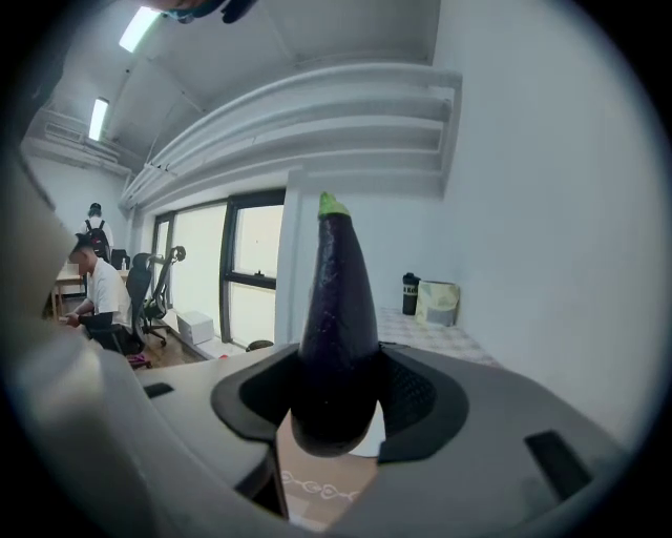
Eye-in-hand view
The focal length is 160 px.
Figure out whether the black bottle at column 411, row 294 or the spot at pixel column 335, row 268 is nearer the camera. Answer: the spot at pixel column 335, row 268
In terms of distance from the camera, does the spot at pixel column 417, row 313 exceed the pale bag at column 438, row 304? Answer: yes
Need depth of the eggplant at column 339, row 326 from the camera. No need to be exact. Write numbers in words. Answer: three inches
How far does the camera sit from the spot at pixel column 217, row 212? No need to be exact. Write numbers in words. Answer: seventy inches
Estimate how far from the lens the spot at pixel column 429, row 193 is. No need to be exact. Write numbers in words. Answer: thirty-five inches
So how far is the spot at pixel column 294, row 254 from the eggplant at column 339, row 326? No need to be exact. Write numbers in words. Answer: forty-two inches
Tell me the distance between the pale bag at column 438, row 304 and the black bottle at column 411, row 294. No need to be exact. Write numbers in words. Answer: seven inches
